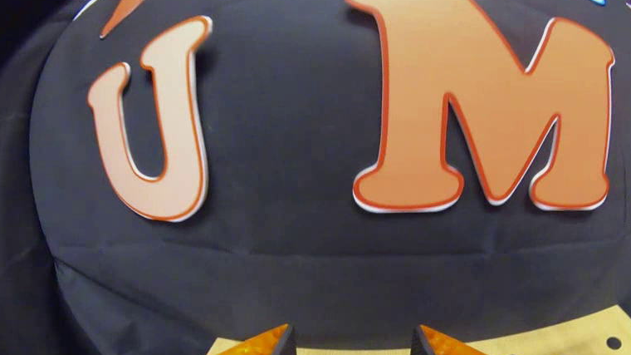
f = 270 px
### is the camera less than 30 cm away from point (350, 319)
nope

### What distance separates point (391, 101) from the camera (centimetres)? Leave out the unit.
25.0

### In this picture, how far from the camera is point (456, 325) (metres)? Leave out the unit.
0.360

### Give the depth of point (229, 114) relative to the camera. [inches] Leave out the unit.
11.9

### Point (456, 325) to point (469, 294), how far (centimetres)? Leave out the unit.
10.1

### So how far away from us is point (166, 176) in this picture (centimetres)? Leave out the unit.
33.7

